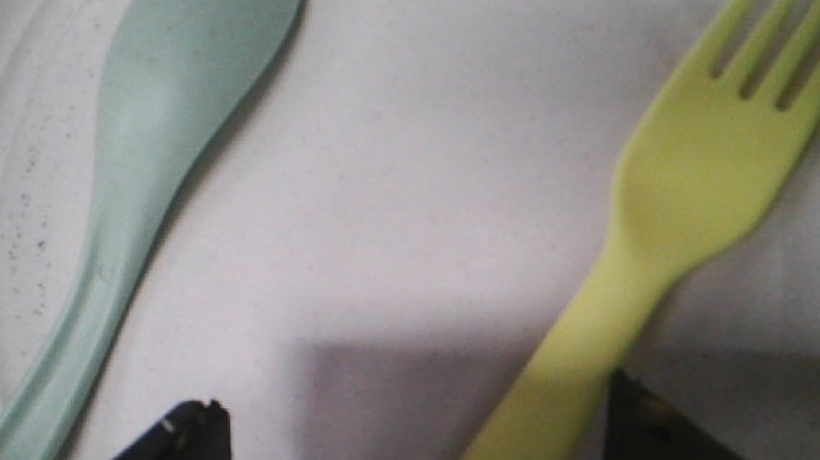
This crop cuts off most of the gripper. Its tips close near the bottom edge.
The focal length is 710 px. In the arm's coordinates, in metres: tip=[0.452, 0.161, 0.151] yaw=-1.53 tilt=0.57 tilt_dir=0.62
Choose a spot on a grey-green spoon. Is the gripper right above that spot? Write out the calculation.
Grey-green spoon: pixel (209, 19)
Going straight down, the gripper lands at: (458, 426)
Error right in the image ≈ -0.046 m
Error up in the image ≈ 0.085 m
Image right, in the arm's axes = (cos(yaw), sin(yaw)) = (cos(-1.53), sin(-1.53)) = (0.041, -0.999)
Image up, in the arm's axes = (-sin(yaw), cos(yaw)) = (0.999, 0.041)
Move = error right · image right + error up · image up = -0.046 · (0.041, -0.999) + 0.085 · (0.999, 0.041) = (0.083, 0.049) m
Goal = tip + move = (0.452, 0.161) + (0.083, 0.049) = (0.535, 0.210) m
Length of the move = √(0.083² + 0.049²) = 0.096 m
Lined up (within 0.02 m)? 0.096 ≥ 0.02, so no
